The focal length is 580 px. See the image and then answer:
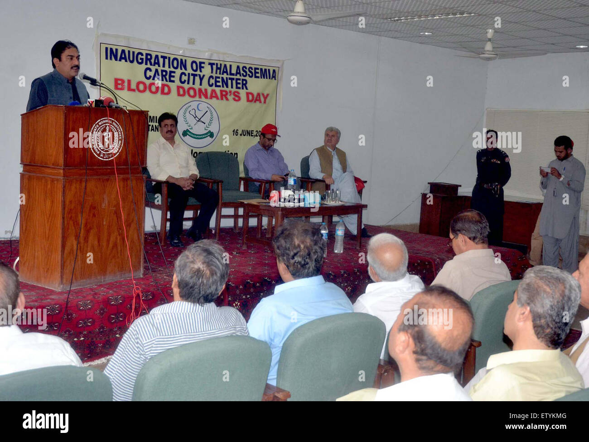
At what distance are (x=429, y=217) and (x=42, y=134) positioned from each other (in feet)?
20.4

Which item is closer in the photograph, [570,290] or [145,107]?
[570,290]

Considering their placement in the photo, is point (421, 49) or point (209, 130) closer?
point (209, 130)

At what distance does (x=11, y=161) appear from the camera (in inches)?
207

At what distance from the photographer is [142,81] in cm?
592

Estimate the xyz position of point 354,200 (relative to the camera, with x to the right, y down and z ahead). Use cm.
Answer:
(64, -22, 629)

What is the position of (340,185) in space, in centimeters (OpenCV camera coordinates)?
(49, -38, 625)

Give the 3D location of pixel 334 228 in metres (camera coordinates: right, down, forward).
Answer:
(0.43, 0.08, 6.26)

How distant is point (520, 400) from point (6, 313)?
1.45 meters

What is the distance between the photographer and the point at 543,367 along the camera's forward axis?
1.65 meters

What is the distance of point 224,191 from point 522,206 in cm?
460

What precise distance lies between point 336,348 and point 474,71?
828 cm

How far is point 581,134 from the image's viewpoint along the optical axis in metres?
8.18

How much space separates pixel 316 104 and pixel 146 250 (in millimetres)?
3531

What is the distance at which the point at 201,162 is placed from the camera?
19.4ft

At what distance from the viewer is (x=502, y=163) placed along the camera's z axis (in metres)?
6.81

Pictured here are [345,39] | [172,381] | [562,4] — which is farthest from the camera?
[345,39]

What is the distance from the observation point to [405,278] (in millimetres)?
2598

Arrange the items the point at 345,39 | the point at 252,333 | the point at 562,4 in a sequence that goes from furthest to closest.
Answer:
the point at 345,39 → the point at 562,4 → the point at 252,333

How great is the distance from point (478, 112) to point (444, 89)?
2.96ft

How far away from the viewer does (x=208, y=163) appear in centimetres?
595

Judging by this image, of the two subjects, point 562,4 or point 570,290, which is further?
point 562,4

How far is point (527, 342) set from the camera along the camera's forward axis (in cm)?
172
